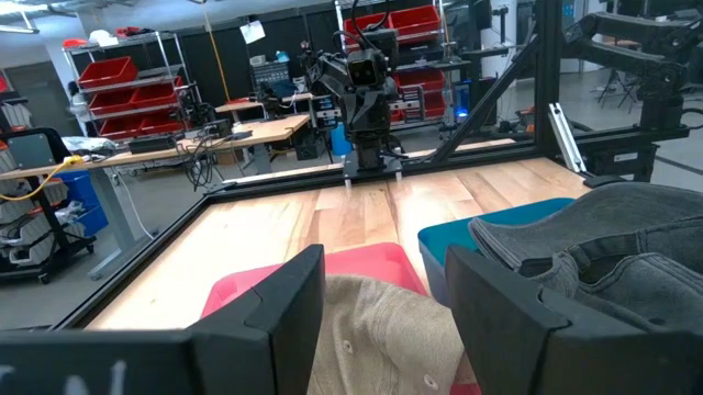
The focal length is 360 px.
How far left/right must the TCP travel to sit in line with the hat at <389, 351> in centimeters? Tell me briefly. 1.0 cm to the right or so.
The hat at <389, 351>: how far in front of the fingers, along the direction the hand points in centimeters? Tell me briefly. 6.7 cm forward.
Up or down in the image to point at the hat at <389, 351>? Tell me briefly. Looks like down.
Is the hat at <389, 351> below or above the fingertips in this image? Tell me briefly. In the image, the hat at <389, 351> is below the fingertips.
